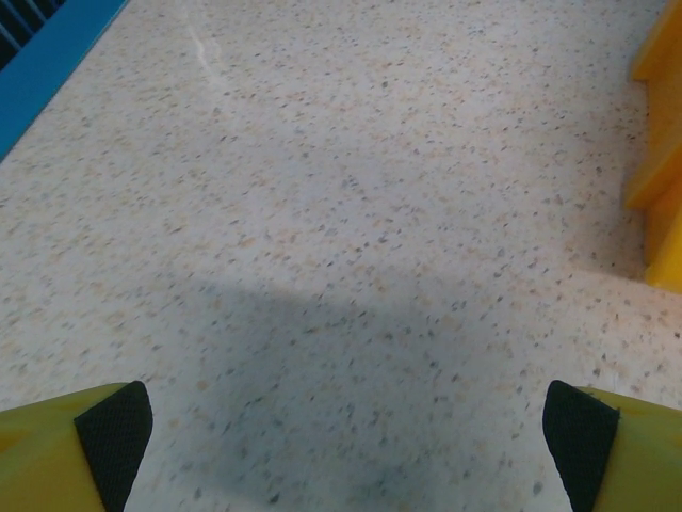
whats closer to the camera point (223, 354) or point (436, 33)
Point (223, 354)
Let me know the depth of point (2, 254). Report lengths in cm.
21.5 cm
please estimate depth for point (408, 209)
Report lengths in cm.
20.3 cm
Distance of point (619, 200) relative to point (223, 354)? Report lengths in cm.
19.5 cm
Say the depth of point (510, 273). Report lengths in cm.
18.1 cm
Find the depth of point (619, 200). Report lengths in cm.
19.4 cm
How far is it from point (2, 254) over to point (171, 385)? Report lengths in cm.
12.8 cm
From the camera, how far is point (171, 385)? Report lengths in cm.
17.1 cm
